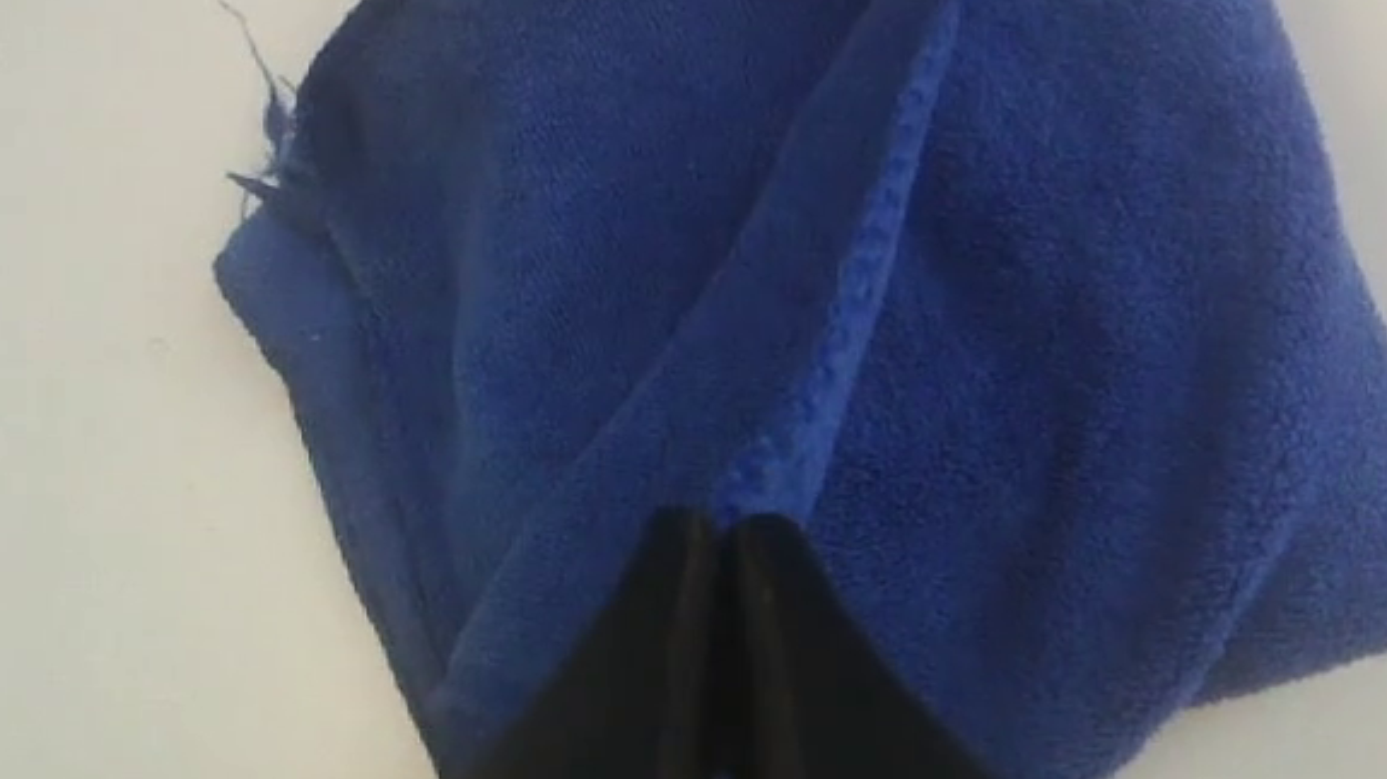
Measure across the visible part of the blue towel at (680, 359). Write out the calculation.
Physical size ≈ 17.5 cm
Endpoints: (330, 516), (1302, 82)
Size in the image = sqrt((1302 - 330)^2 + (516 - 82)^2) = 1064 px
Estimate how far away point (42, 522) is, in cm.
25.0
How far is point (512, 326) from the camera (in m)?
0.191
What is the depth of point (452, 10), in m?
0.196
